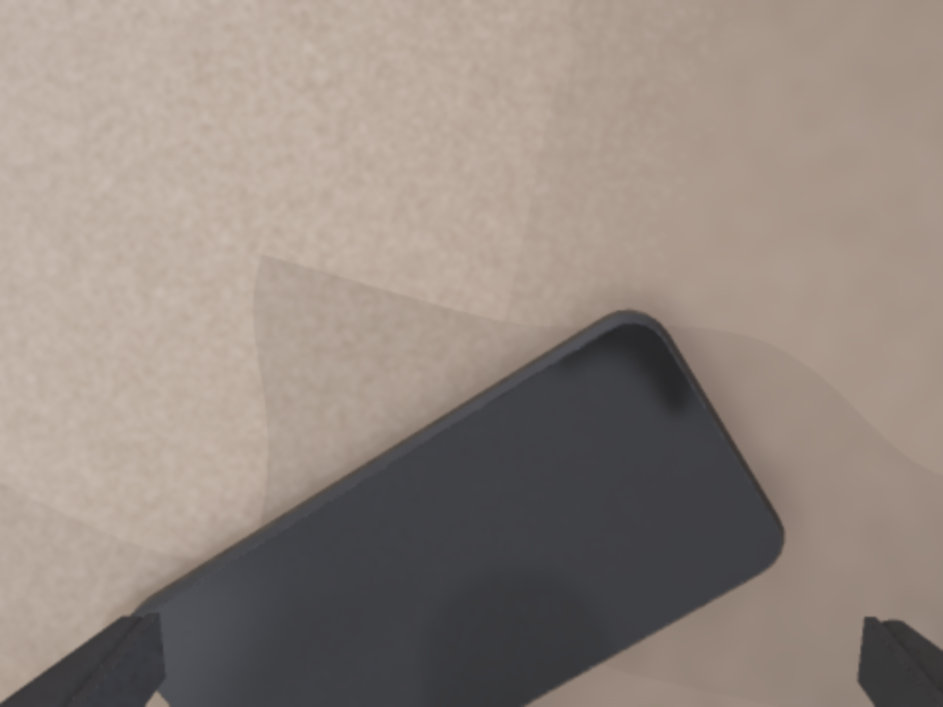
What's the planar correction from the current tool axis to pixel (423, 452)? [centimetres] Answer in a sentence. To face pixel (423, 452) head-on, the hand should translate 2.0 centimeters left and 0.7 centimeters up.
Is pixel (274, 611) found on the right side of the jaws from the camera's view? no
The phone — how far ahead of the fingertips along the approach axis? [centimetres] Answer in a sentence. Along the tool axis, the phone sits beyond the tool tip by 6.5 centimeters.
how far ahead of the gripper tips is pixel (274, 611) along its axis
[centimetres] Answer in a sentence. The axial distance from the jaws to pixel (274, 611) is 6.4 centimeters.
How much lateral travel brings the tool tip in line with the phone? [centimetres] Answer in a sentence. For the fingers to line up with the phone, the hand should shift 0.6 centimeters left.
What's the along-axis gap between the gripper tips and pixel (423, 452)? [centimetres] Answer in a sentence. Only counting the approach direction, pixel (423, 452) is forward of the fingertip plane by 6.4 centimeters.
